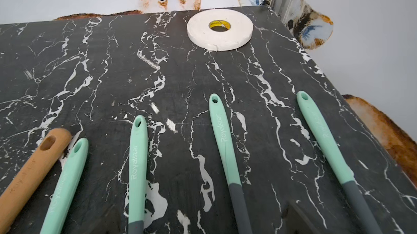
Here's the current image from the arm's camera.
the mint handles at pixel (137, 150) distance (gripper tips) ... 10 centimetres
